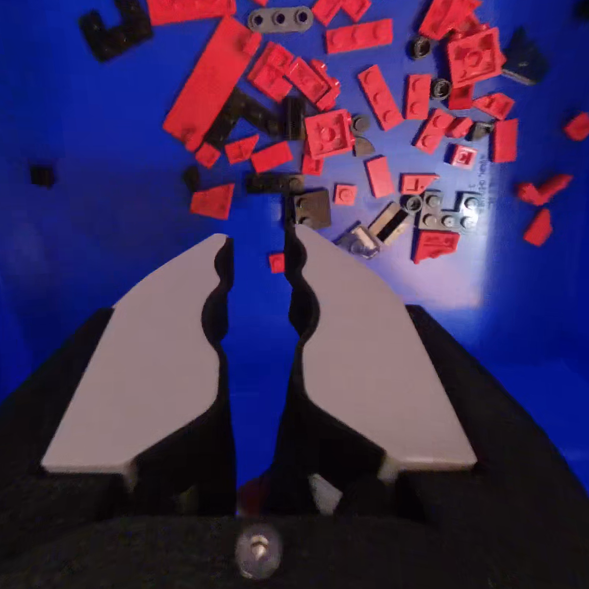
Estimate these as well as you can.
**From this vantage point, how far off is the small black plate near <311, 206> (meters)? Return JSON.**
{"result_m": 0.171}

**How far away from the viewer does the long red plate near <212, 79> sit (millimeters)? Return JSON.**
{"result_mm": 151}

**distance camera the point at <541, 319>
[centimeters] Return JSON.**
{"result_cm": 20.1}

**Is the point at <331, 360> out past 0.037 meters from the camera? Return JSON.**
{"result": true}

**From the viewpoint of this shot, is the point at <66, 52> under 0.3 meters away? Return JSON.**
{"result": true}

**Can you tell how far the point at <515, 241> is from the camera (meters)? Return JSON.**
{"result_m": 0.187}

